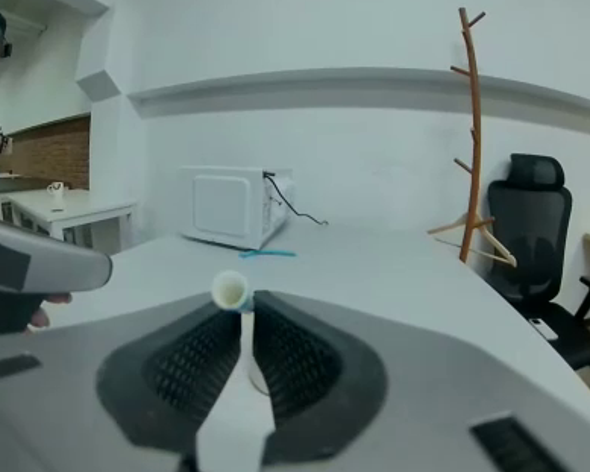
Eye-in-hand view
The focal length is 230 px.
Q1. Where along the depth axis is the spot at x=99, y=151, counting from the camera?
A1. Measured from the camera, the spot at x=99, y=151 is 1193mm away.

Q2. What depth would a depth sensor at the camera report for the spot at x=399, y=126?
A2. The z-distance from the camera to the spot at x=399, y=126 is 1035mm.

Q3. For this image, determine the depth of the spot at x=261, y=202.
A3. Relative to the camera, the spot at x=261, y=202 sits at a depth of 638mm.

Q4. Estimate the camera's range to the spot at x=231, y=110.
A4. The distance between the camera and the spot at x=231, y=110 comes out to 1137mm.

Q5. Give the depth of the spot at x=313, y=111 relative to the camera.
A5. The camera sees the spot at x=313, y=111 at a depth of 1077mm.

